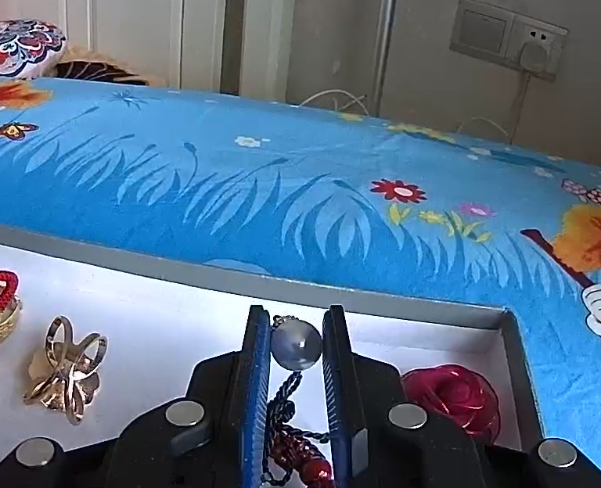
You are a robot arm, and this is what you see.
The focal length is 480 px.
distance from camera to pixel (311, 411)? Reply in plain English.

Relative to the camera, pixel (311, 411) sits at a depth of 0.193 m.

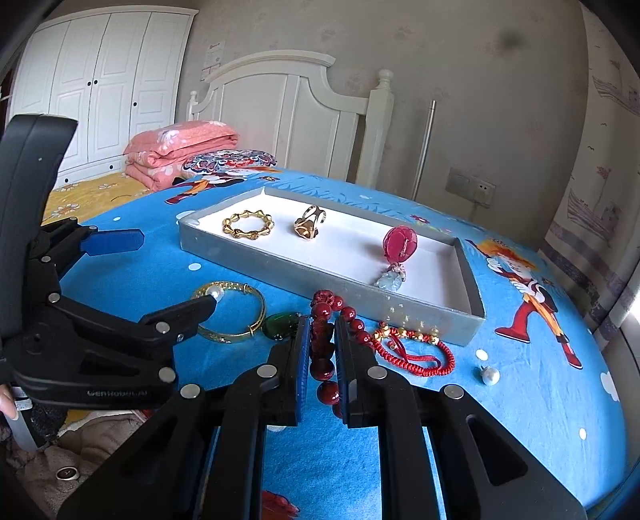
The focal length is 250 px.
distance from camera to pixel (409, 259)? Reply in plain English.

Relative to the camera, pixel (409, 259) sits at a depth of 0.284 m.

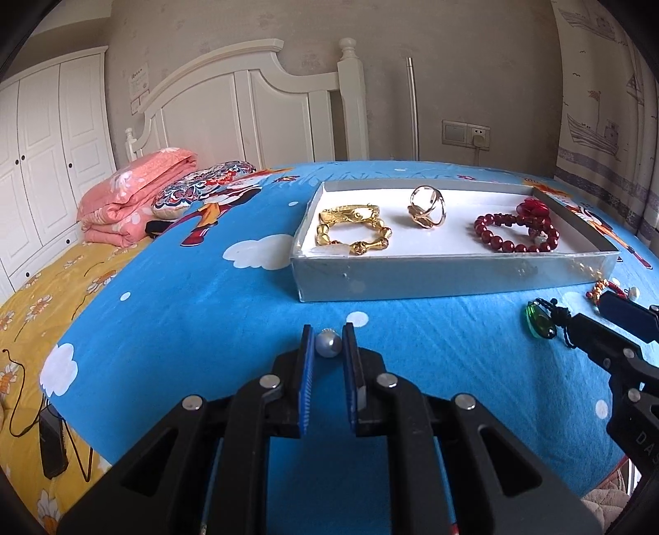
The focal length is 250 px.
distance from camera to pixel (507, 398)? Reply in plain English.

Relative to the camera, pixel (507, 398) sits at a depth of 0.087 m.

